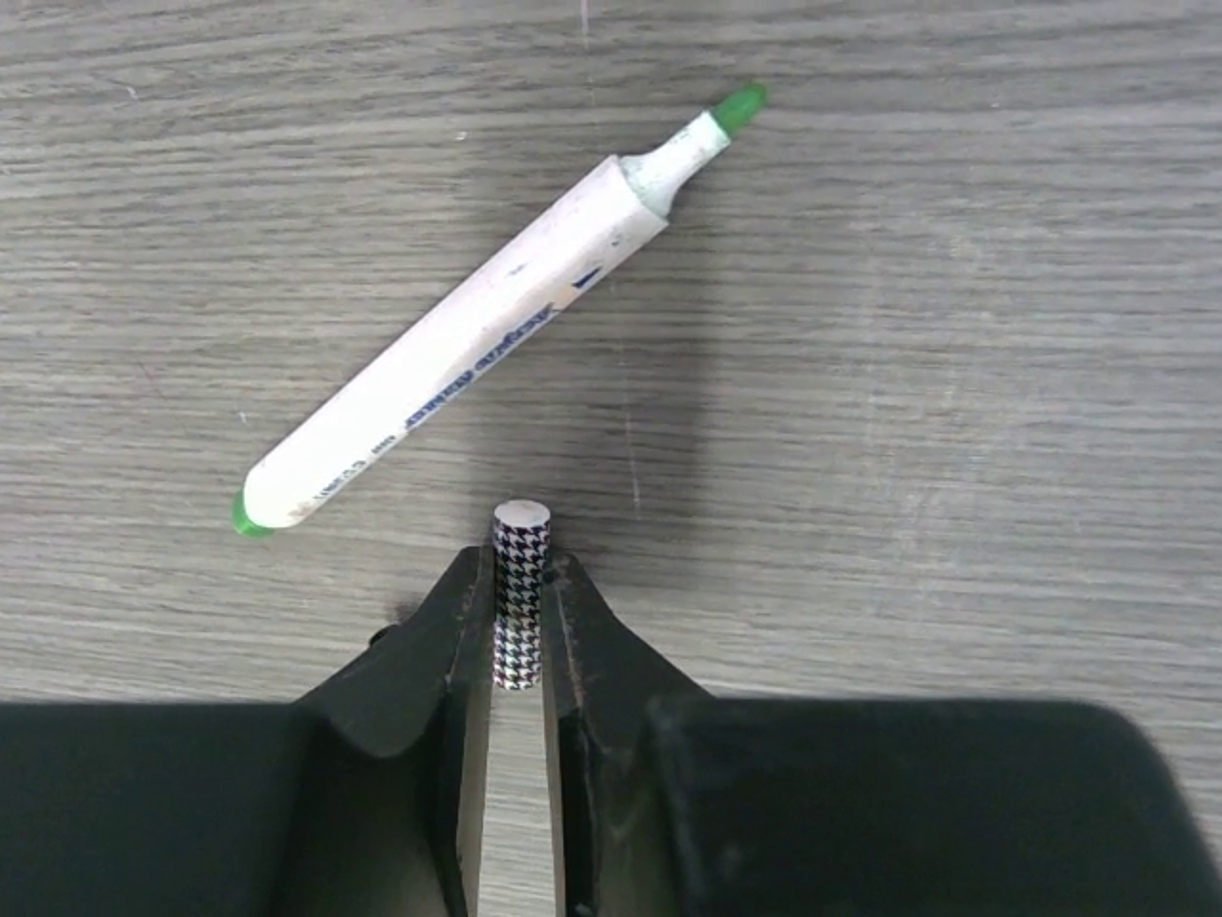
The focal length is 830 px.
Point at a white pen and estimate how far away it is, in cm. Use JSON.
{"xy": [604, 218], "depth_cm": 11.3}
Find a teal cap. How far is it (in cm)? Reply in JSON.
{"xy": [245, 524], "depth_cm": 15.4}
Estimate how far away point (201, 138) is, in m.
0.132
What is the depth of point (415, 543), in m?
0.155
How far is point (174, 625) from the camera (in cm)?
17.8
